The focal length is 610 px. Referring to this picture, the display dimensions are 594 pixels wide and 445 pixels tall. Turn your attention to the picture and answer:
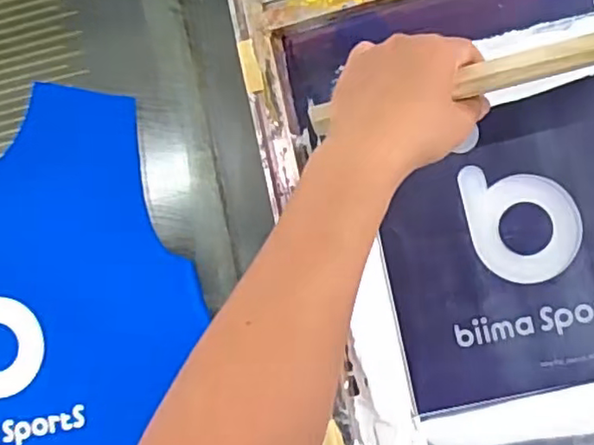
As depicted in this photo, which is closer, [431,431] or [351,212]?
[351,212]

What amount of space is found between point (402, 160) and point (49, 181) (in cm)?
40.2

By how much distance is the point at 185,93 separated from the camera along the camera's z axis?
23.46 inches

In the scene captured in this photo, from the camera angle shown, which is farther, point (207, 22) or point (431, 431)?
point (207, 22)

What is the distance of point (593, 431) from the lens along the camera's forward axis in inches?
19.35

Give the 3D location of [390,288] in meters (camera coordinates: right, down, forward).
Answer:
(0.083, 0.056, 0.533)

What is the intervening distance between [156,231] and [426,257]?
25.5 centimetres

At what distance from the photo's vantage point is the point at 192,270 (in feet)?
1.955

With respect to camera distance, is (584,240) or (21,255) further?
(21,255)

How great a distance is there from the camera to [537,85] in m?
0.493

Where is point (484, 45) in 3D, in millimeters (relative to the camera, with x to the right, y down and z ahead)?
(165, -155, 510)

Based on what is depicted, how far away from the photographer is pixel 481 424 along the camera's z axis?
520 millimetres

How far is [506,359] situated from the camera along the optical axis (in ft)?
1.677

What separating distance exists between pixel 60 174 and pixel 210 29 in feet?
0.665

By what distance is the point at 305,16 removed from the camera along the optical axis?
534mm

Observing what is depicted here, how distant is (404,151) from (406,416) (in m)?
0.277

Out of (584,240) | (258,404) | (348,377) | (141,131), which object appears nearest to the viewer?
(258,404)

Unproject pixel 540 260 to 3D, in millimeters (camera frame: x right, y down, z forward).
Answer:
(207, 32, 499)

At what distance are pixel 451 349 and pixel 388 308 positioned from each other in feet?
0.211

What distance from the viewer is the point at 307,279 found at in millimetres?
319

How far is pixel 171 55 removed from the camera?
23.66 inches

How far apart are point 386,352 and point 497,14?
0.314 m

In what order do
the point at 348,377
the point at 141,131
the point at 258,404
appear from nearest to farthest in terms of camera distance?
the point at 258,404 < the point at 348,377 < the point at 141,131
